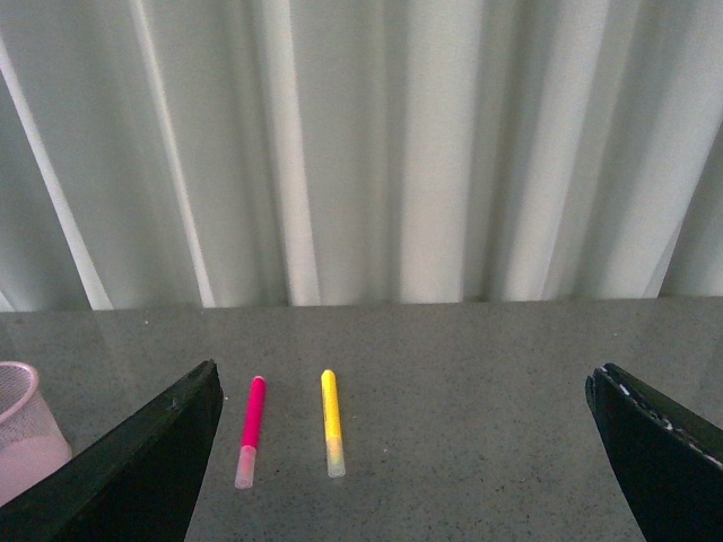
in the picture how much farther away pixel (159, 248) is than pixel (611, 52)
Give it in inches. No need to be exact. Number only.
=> 6
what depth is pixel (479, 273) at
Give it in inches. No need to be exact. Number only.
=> 27
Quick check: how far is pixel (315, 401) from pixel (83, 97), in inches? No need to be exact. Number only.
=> 18
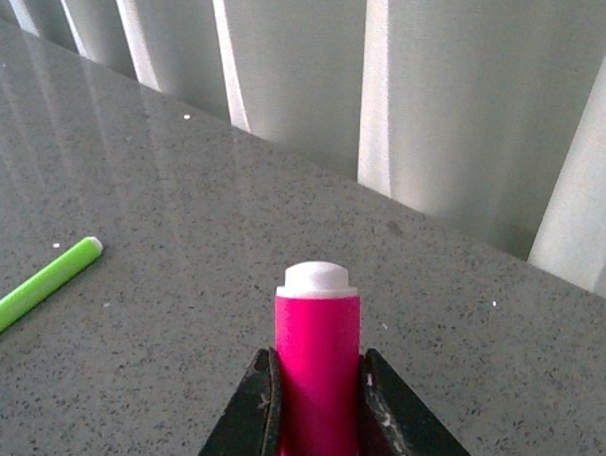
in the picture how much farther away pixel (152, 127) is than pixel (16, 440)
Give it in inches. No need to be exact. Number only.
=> 10
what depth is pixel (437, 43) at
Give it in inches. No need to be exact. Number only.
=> 13
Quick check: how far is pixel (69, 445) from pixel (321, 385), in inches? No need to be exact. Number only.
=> 9
